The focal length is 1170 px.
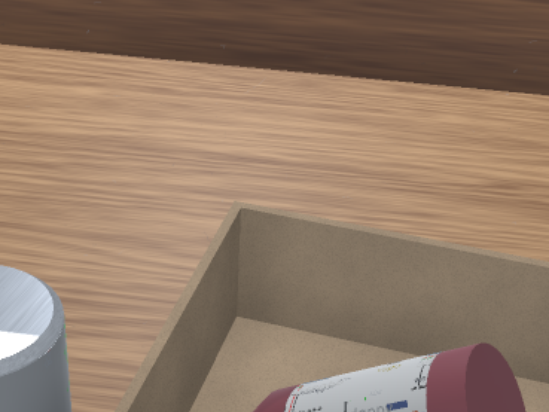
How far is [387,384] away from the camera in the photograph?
42.0 centimetres

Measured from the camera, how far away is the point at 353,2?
2.887ft

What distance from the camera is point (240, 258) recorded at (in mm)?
624

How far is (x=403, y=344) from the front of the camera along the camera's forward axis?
0.62 meters

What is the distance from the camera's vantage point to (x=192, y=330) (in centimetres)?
55.6

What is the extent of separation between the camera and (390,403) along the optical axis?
16.28 inches

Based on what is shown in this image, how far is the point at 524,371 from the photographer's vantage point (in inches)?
24.09

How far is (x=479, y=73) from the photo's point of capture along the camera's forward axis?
899 millimetres

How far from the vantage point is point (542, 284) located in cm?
58.1
